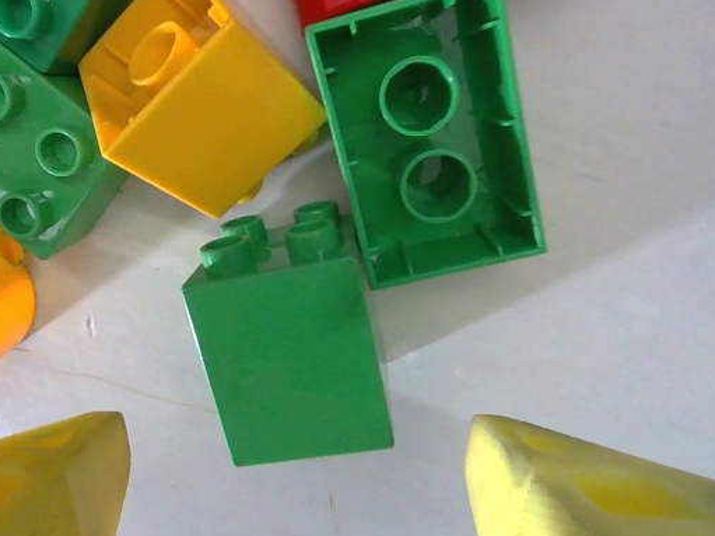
How wide does the hand have to open to take the green brick at column 287, row 356?
Answer: 3.2 cm
The green brick at column 287, row 356, length end to end?
Answer: 4.7 cm
Say the depth of the green brick at column 287, row 356.
Answer: 9.9 cm
